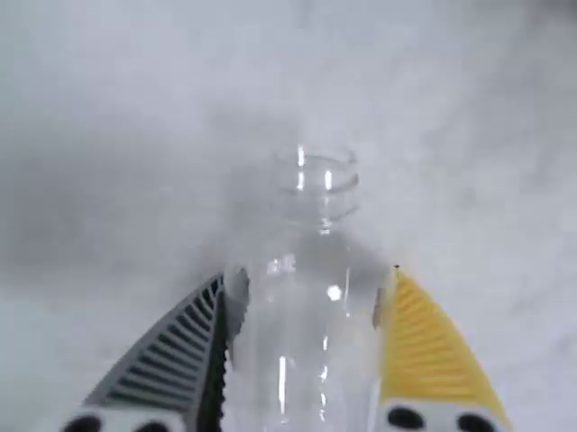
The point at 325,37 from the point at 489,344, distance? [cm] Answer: ~12.2 centimeters.
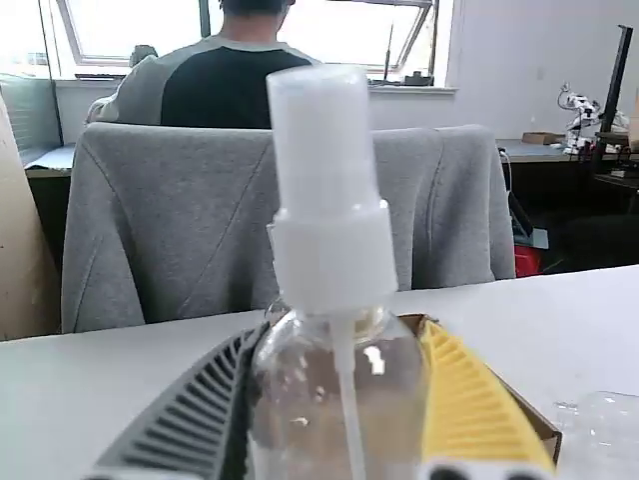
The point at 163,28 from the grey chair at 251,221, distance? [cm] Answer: ~250.4 centimeters.
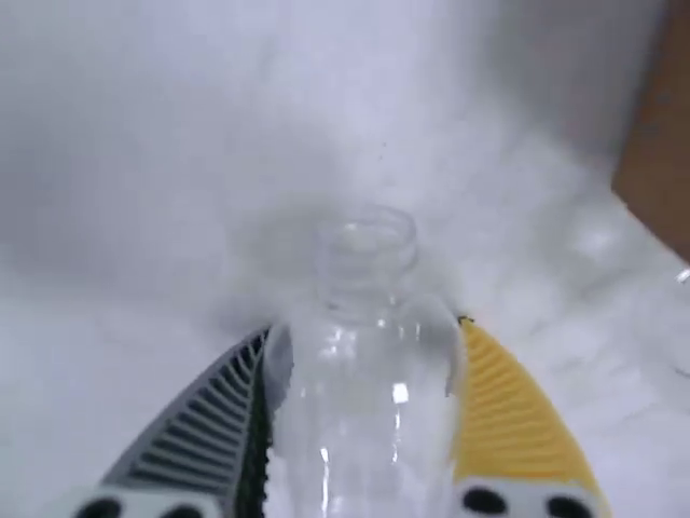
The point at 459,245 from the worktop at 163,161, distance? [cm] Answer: ~6.8 centimeters.
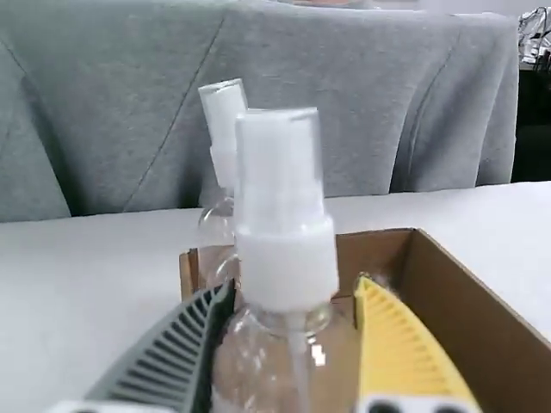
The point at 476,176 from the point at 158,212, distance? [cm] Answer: ~34.5 centimeters.
